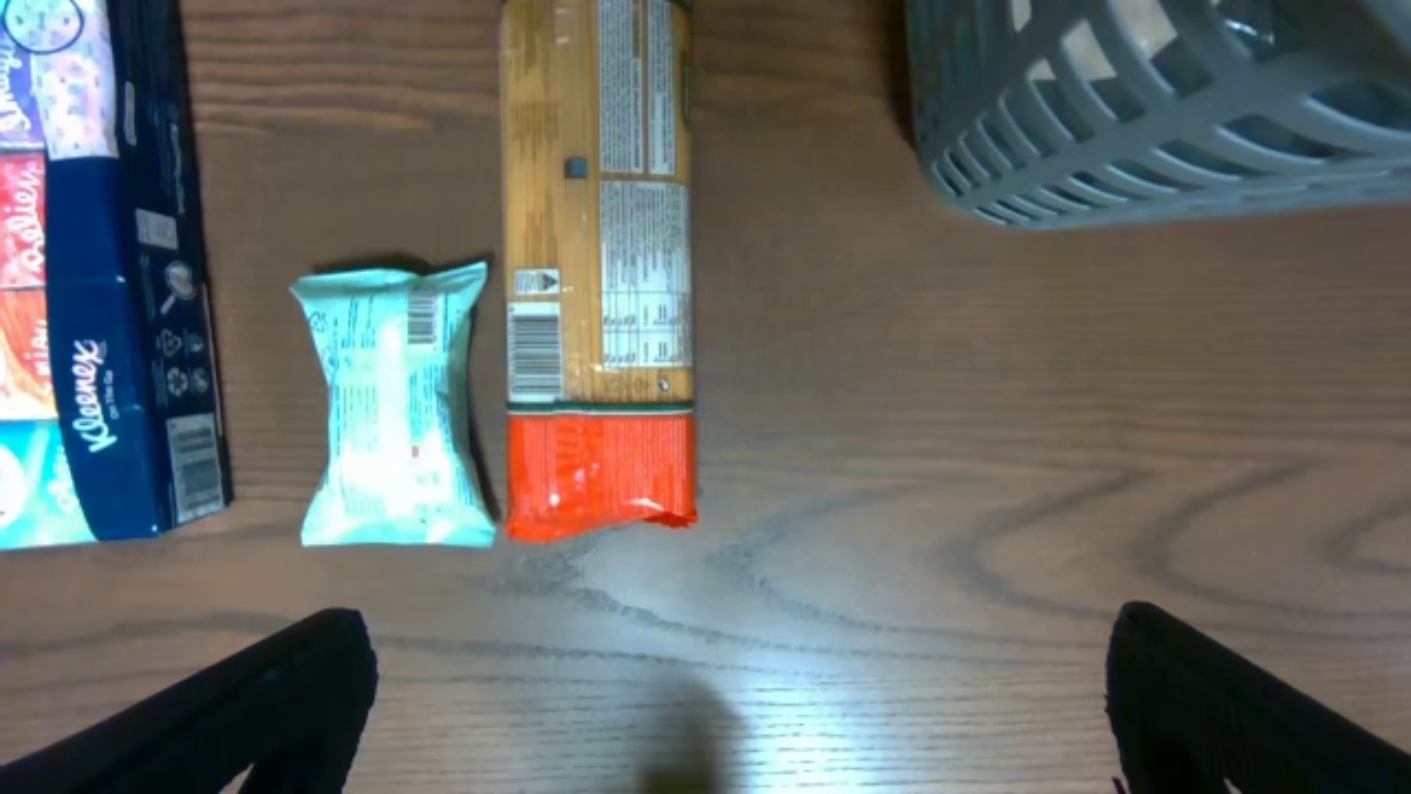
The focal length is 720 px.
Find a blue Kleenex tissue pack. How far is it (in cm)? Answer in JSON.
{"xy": [115, 462], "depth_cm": 28.8}
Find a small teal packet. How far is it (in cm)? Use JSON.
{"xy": [389, 316], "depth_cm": 30.7}
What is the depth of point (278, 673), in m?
0.078
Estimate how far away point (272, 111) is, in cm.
33.3
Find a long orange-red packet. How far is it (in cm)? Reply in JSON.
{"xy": [596, 54], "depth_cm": 29.9}
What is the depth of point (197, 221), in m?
0.330
